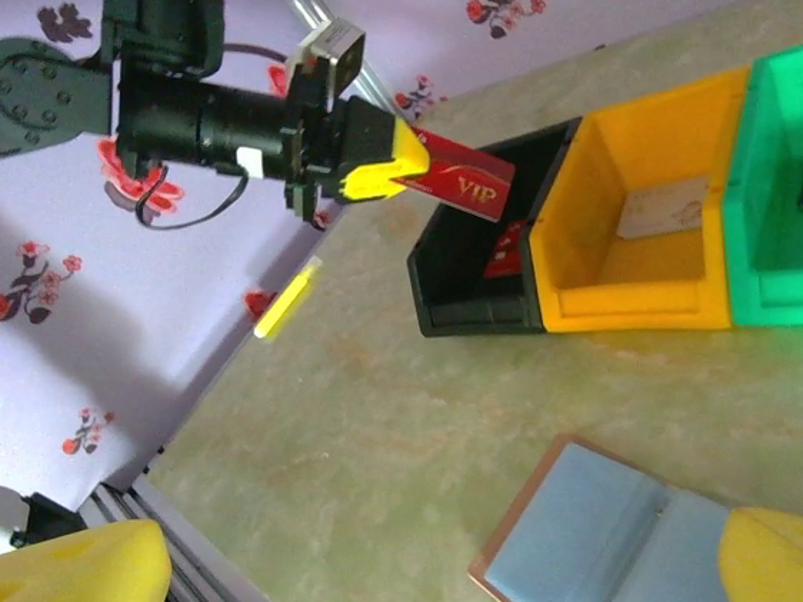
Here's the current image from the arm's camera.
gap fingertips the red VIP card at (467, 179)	0.35 metres
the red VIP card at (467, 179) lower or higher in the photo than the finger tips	higher
